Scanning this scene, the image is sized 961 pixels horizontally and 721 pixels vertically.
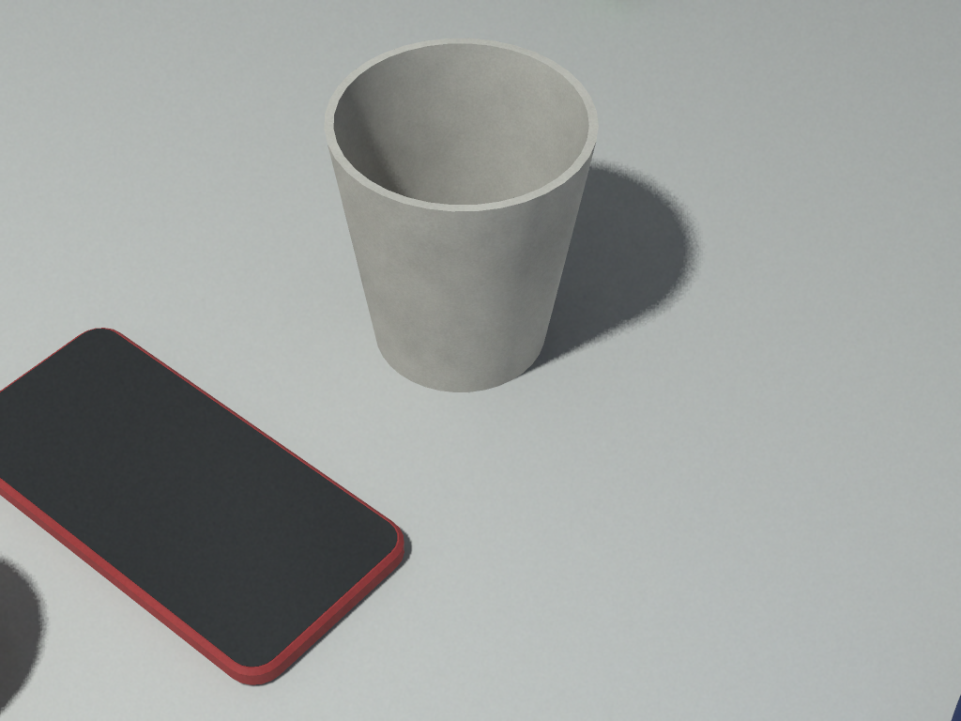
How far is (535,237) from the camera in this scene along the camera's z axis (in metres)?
0.534

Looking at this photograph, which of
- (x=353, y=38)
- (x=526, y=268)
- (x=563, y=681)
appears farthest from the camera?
(x=353, y=38)

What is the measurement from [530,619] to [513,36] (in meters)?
0.302

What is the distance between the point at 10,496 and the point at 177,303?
0.104 meters

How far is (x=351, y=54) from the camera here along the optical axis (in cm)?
72.3

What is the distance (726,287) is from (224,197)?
19.6 centimetres

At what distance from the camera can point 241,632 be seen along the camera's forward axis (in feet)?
1.680

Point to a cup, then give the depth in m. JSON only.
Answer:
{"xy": [461, 147], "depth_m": 0.596}

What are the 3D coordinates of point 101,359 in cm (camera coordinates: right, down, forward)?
(-13.1, 0.0, 58.9)

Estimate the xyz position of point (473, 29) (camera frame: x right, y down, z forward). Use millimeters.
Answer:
(-3, -143, 736)

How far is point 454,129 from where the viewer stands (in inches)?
23.26

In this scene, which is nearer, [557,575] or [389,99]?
[557,575]

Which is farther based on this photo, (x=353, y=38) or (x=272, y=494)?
(x=353, y=38)

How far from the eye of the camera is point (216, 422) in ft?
1.868

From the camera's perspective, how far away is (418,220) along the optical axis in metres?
0.519

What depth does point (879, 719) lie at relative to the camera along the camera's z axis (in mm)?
504

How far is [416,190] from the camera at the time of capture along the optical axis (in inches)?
23.69

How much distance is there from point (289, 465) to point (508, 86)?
14.7 centimetres
